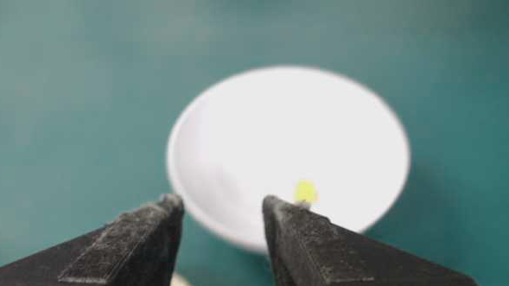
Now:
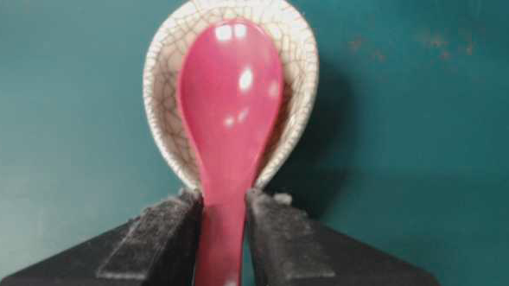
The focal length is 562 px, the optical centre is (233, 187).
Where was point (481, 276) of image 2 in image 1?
out of view
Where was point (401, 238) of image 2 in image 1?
out of view
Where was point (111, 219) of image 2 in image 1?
out of view
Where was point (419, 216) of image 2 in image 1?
out of view
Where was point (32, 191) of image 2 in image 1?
out of view
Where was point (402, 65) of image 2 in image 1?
out of view
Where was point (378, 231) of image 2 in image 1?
out of view
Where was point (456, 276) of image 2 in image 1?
out of view
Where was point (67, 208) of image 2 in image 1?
out of view
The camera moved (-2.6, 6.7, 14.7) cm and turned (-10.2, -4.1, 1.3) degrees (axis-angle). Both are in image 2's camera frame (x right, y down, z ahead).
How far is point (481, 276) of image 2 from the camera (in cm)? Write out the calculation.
Same point in image 1: out of view, so can't triangulate
Depth by eye ≈ 18.5 cm
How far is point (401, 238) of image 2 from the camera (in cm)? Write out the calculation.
Same point in image 1: out of view, so can't triangulate
Depth by eye ≈ 19.5 cm
